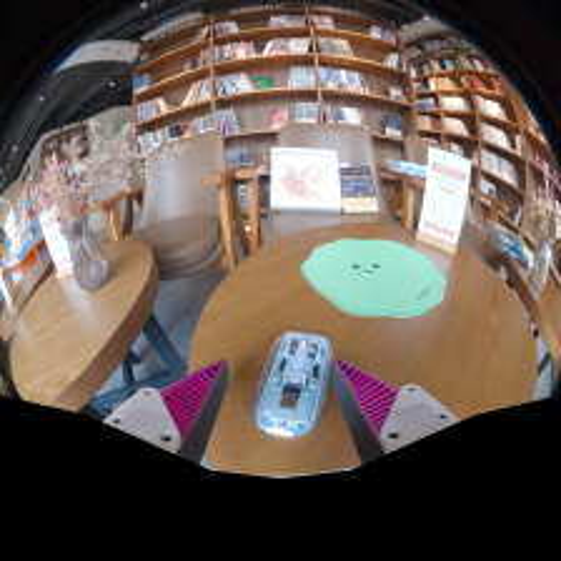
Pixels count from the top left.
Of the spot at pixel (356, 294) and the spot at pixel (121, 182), the spot at pixel (121, 182) is higher.
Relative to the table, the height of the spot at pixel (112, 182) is 19 centimeters.
